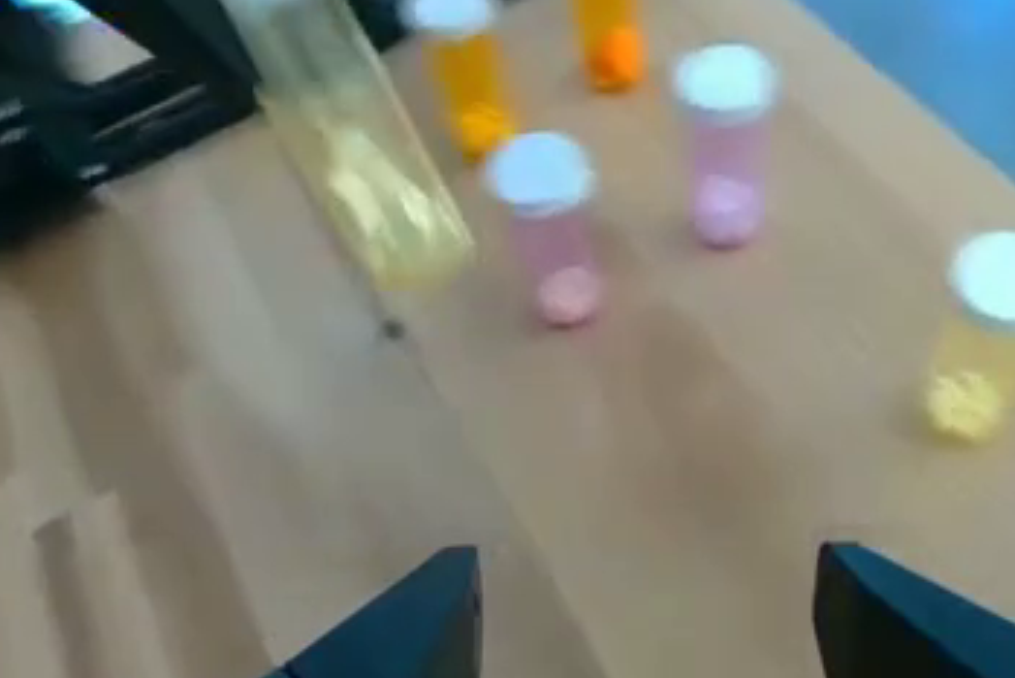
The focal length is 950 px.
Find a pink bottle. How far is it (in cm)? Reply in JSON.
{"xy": [719, 74], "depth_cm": 26.5}
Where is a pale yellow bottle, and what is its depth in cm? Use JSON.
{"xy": [1010, 272], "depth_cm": 21.7}
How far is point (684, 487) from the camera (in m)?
0.270
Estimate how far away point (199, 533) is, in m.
0.455
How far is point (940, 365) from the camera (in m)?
0.255
